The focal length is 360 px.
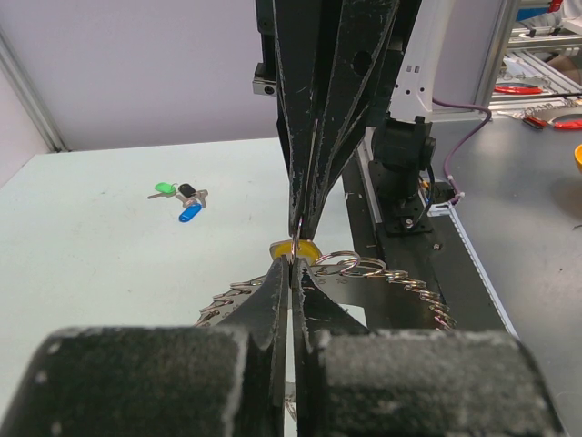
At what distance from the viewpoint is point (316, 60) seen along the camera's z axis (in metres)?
0.15

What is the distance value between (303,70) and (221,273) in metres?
0.41

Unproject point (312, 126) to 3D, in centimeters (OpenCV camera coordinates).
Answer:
(0.8, -4.2, 15.7)

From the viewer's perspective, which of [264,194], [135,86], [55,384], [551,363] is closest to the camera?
[55,384]

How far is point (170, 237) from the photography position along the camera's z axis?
0.58 m

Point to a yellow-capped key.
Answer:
(295,249)

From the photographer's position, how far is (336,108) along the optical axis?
153 mm

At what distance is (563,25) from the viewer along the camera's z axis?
1.20 m

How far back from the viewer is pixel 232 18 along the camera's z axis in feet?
2.32

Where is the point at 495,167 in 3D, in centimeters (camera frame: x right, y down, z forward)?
(37.1, -9.9, 65.1)

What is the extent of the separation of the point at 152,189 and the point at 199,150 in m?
0.15

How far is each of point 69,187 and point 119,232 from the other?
216 mm

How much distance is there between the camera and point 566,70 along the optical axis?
1.14 metres

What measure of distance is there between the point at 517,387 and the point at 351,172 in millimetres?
671

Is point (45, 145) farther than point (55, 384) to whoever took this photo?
Yes

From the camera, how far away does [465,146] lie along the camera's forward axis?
71.4cm

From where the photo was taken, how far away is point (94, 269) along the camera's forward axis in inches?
21.17

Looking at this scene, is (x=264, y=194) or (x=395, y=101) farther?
(x=264, y=194)
